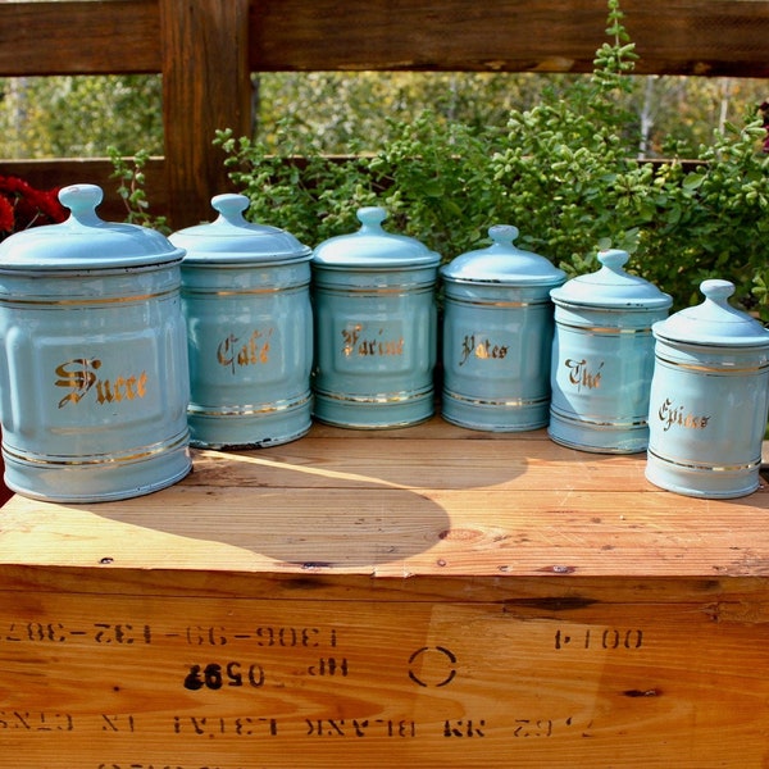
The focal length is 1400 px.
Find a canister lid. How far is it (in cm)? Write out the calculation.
Position in the image: (237, 239)
Endpoints: (174, 232), (310, 249)
Size in pixels = √((310 − 174)² + (249 − 232)²) = 137 px
Actual size ≈ 10.2 cm
Distance = focal length × actual size ÷ size in pixels = 1400 × 10.2 ÷ 137 = 104.2 cm
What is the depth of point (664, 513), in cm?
97.5
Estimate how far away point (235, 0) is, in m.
1.30
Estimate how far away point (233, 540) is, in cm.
92.9
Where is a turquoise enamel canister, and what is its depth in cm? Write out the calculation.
Position in the image: (248, 330)
Endpoints: (237, 196), (255, 445)
Size in pixels = √((255 − 237)² + (445 − 196)²) = 250 px
Actual size ≈ 18.8 cm
Distance = focal length × actual size ÷ size in pixels = 1400 × 18.8 ÷ 250 = 105.3 cm
